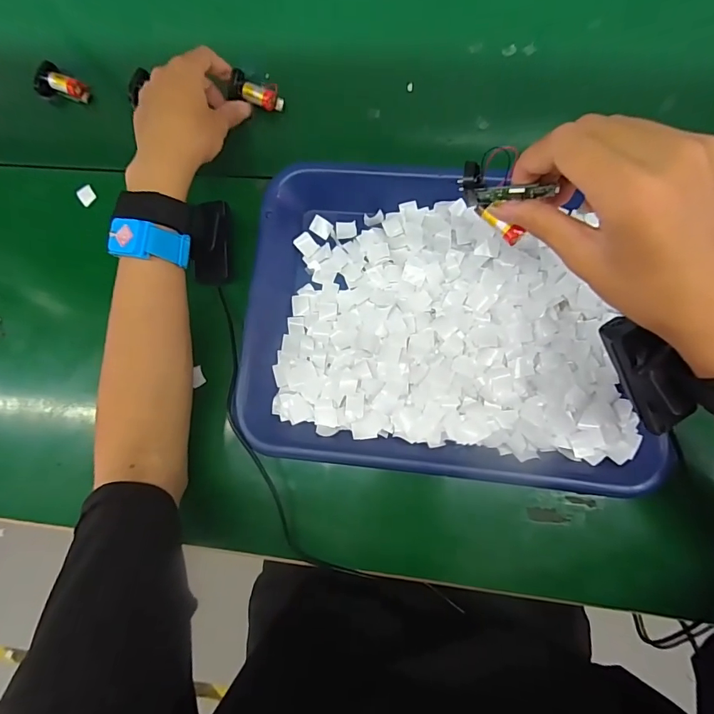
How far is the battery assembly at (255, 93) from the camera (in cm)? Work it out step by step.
Opposite edges: (225, 85), (284, 108)
True size: about 6.1 cm
Apparent size = sqrt((284 - 225)^2 + (108 - 85)^2) = 63 px
Focal length: about 440 px
Depth = focal length * true size / apparent size = 440 * 6.1 / 63 = 42.6 cm
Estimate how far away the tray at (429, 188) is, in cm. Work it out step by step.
Opposite edges: (245, 441), (672, 441)
True size: about 35.6 cm
Apparent size = 672 - 245 = 427 px
Depth = focal length * true size / apparent size = 440 * 35.6 / 427 = 36.7 cm
